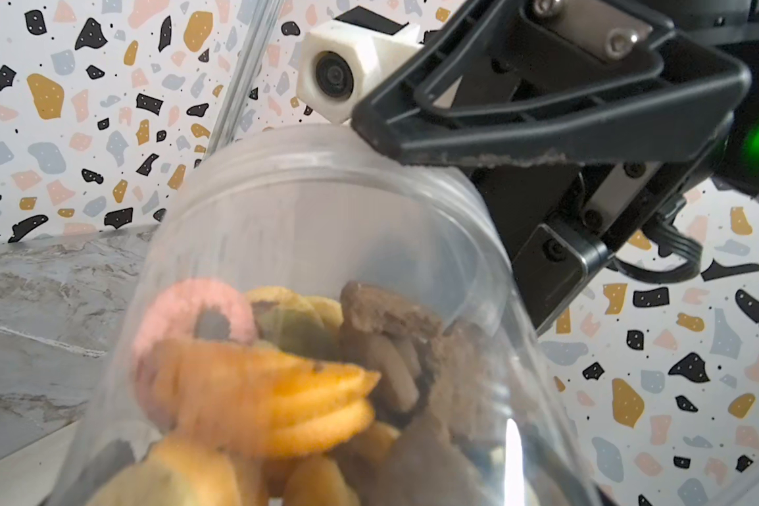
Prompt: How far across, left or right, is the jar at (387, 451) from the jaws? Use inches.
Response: 0.3 inches right to line up with the jar at (387, 451).

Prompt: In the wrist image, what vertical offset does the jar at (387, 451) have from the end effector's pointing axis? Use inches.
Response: About 1.5 inches up.

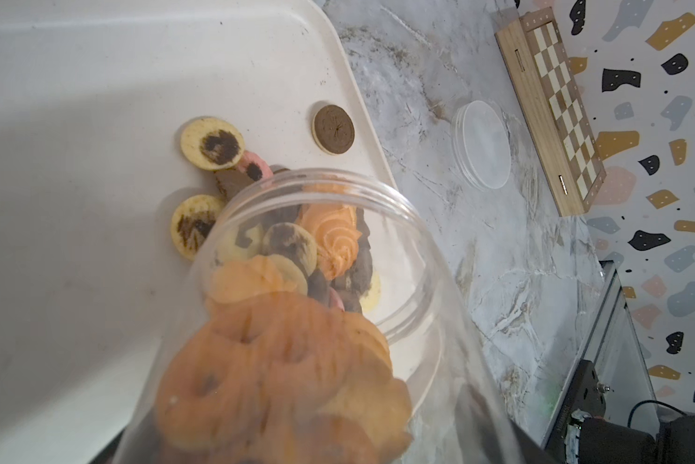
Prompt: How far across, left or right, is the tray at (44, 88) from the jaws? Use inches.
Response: 4.5 inches left to line up with the tray at (44, 88).

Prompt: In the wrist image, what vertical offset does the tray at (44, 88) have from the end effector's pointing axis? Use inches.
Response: About 3.0 inches up.

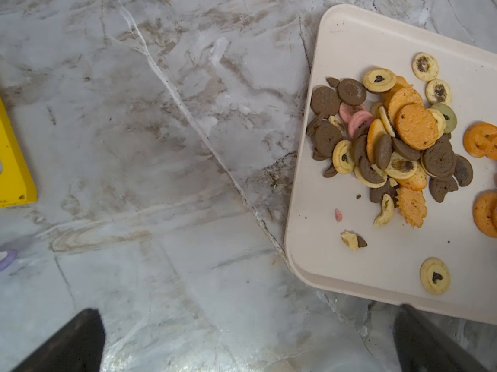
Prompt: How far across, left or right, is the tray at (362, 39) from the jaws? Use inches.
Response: 4.8 inches right to line up with the tray at (362, 39).

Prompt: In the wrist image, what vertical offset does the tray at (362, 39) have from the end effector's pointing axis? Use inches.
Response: About 2.1 inches up.

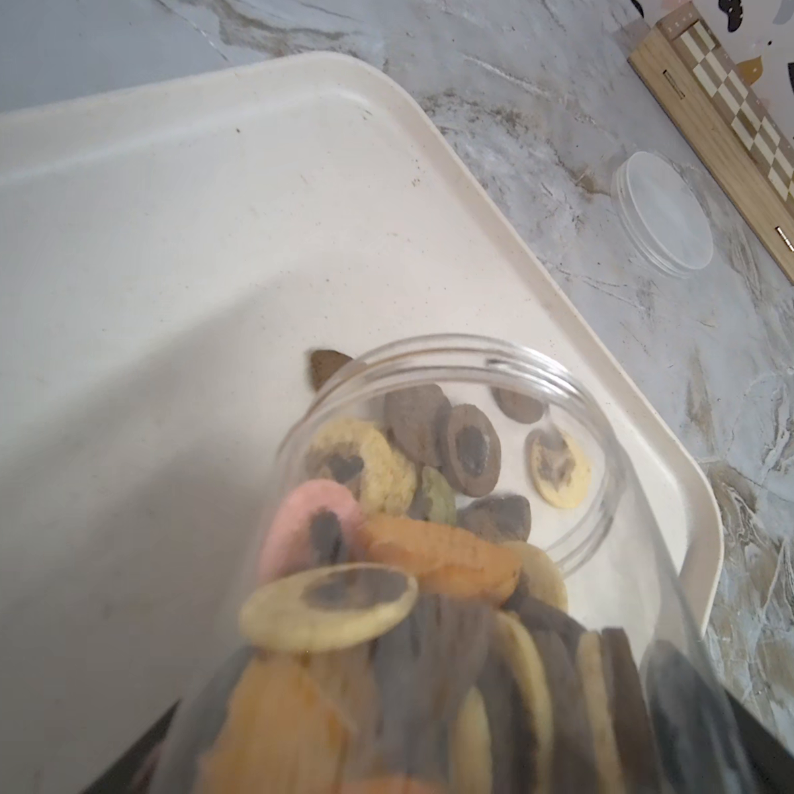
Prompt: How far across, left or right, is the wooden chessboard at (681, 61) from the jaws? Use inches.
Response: 6.9 inches right to line up with the wooden chessboard at (681, 61).

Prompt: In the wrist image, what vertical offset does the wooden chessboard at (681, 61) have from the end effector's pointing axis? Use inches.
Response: About 6.4 inches up.

